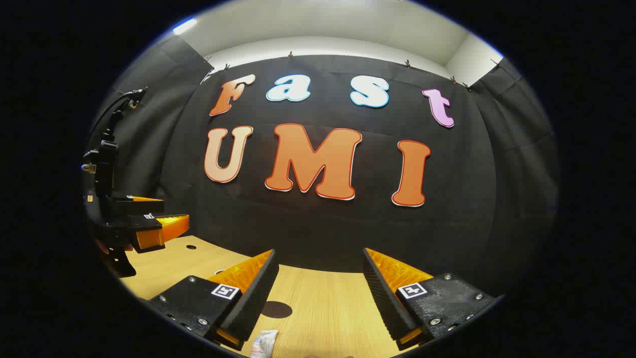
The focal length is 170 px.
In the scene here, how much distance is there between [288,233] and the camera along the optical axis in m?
0.645

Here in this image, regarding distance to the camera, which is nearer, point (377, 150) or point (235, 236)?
point (377, 150)

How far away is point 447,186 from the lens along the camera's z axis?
546 millimetres

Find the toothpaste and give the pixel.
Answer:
(263,345)

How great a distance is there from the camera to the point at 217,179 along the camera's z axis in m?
0.709

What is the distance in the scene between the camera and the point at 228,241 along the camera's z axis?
0.681m

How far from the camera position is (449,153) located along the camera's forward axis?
0.557 meters

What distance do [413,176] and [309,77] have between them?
74.8 centimetres

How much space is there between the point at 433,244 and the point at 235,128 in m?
1.149

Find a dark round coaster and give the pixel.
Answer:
(276, 309)

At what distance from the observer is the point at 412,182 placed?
1.868 ft

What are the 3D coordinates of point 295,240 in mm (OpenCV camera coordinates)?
(-97, 297, 640)

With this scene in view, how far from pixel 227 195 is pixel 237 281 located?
72.6 cm

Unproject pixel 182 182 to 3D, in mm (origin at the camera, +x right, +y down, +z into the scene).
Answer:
(-803, 15, 709)

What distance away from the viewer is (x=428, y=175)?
1.849 feet

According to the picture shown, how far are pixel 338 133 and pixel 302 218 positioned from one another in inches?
16.49

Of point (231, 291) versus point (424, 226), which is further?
point (424, 226)

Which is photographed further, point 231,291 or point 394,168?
point 394,168

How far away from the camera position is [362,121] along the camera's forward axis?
626mm
